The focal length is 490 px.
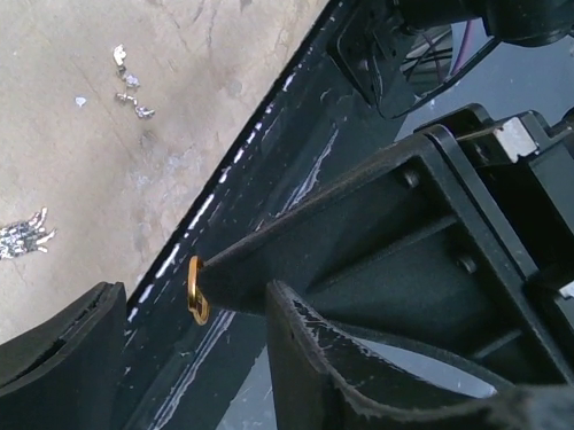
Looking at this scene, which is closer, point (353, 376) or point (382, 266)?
point (353, 376)

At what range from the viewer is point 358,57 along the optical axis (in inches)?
15.71

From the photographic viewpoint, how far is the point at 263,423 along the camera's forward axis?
0.382 m

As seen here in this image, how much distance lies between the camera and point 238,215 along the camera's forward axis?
1.116 feet

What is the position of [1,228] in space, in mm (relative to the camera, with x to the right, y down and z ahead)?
(-146, 7, 235)

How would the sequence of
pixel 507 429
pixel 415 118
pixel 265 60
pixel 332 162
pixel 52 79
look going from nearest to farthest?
pixel 507 429, pixel 52 79, pixel 265 60, pixel 332 162, pixel 415 118

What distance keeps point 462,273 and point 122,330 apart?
0.099 metres

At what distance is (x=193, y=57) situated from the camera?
304mm

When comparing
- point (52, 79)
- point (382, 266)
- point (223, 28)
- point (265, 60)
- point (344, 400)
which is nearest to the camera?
point (344, 400)

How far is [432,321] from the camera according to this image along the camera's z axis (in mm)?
154

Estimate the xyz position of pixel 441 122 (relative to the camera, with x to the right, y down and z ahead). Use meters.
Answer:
(0.046, -0.028, 0.156)

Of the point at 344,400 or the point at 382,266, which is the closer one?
the point at 344,400

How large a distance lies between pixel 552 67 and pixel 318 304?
25.00 inches

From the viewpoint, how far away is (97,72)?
26.1cm

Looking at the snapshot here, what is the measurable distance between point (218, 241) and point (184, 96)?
0.321 feet

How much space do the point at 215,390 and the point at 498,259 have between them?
25.2cm

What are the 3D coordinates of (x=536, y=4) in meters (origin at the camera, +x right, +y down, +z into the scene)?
(0.155, -0.133, 0.330)

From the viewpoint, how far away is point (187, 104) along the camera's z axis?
12.01 inches

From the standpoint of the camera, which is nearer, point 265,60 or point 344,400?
point 344,400

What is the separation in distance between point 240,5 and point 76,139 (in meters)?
0.145

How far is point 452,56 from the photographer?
0.487 m

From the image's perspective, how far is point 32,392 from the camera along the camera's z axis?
0.222ft

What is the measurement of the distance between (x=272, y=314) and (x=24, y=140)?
7.18 inches
